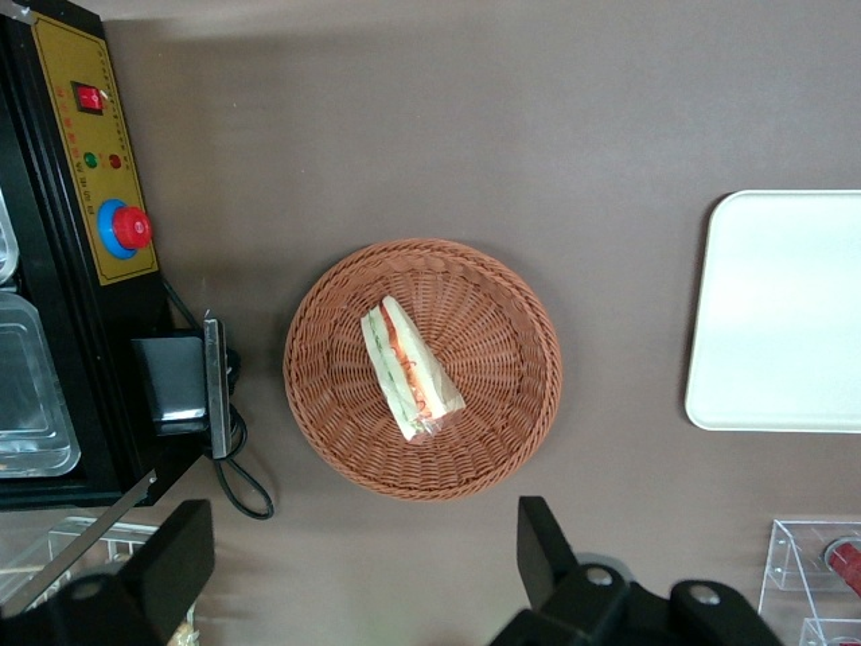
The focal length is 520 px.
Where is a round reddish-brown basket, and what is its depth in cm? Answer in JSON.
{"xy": [498, 404], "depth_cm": 59.7}
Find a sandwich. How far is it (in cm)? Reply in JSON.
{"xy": [410, 370], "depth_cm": 50.4}
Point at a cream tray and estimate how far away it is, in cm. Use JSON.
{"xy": [787, 310], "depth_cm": 56.0}
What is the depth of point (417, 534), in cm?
67.1
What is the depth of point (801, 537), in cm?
63.6
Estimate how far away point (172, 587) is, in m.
0.119
